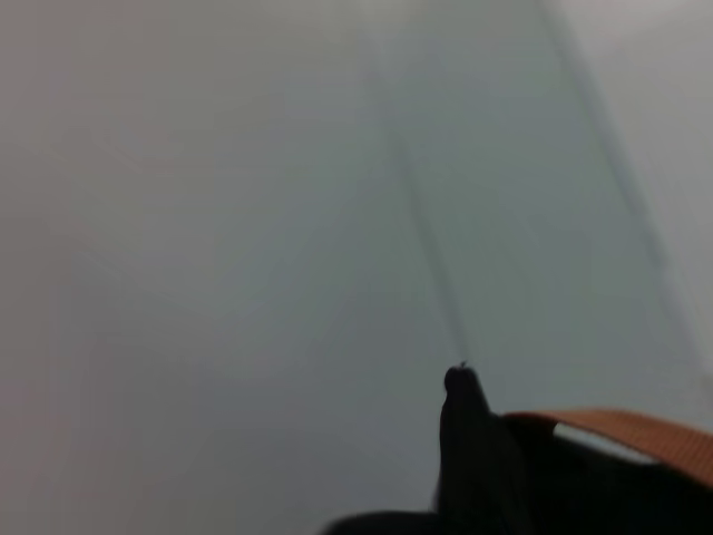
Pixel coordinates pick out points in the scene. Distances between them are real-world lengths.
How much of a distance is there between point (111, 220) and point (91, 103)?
0.093 metres

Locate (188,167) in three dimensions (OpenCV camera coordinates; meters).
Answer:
(-0.124, -0.080, 0.528)

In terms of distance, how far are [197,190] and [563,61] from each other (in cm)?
67.0

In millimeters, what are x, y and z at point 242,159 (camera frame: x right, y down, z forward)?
(-88, -92, 560)

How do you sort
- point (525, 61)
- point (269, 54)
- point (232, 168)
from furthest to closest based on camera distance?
point (525, 61)
point (269, 54)
point (232, 168)

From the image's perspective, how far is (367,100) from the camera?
0.683 m

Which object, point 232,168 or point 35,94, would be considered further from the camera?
point 232,168

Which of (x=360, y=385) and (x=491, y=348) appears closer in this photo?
(x=360, y=385)

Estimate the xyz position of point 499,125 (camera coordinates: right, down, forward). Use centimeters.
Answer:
(18.0, -17.5, 81.7)

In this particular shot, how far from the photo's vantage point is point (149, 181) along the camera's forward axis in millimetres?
504

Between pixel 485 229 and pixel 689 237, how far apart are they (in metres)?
0.318

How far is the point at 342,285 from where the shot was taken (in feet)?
1.897

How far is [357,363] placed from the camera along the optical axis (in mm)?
559

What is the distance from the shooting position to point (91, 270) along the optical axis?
18.01 inches

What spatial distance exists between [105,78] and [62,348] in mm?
210

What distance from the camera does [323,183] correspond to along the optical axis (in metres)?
0.606

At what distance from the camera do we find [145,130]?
20.36 inches

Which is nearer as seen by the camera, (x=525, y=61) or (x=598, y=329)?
(x=598, y=329)

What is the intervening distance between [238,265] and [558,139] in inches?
21.84

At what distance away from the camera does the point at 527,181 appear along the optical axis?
2.653 feet

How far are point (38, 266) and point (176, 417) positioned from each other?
5.21 inches

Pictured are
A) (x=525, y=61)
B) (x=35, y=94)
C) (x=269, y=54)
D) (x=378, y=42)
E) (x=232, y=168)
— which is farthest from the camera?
(x=525, y=61)

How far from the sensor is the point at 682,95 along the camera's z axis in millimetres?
879
